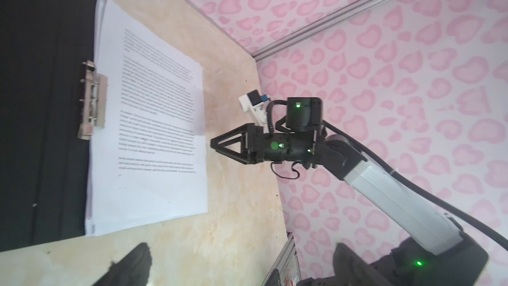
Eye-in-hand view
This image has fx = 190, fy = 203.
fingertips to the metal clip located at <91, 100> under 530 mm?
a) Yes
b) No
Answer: a
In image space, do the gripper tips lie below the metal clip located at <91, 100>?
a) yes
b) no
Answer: a
